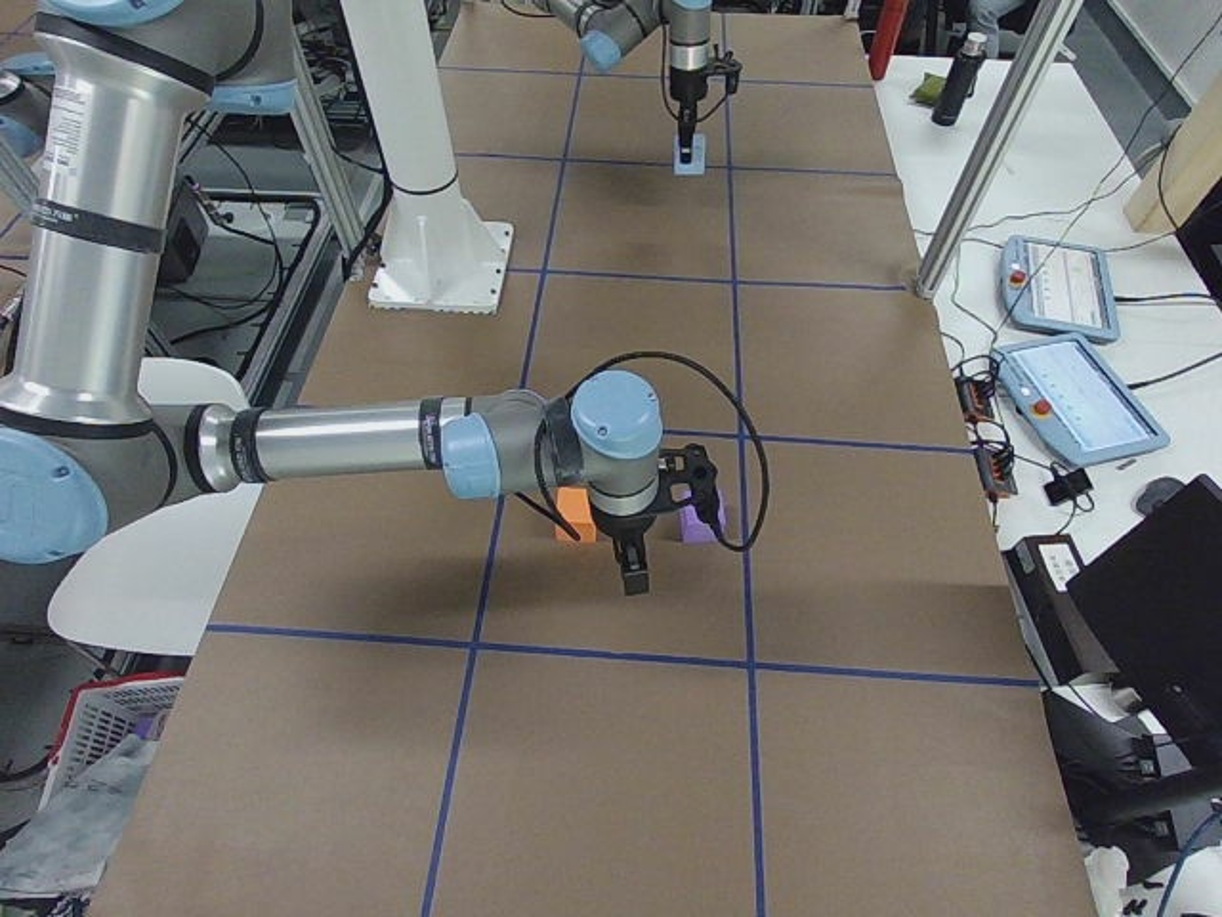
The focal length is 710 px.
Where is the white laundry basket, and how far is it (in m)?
(98, 715), 1.619 m
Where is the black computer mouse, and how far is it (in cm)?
(1154, 491), 126.8 cm
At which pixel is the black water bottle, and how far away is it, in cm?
(955, 90), 192.8 cm
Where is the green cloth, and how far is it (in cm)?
(932, 85), 203.2 cm
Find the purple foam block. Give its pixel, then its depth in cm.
(697, 533), 110.0 cm
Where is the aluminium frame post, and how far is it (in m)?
(1047, 35), 1.020 m
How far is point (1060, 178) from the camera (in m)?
1.842
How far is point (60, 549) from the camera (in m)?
0.575
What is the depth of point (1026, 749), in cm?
93.6
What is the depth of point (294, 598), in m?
1.057
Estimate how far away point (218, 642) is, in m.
1.016
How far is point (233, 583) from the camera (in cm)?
107.2
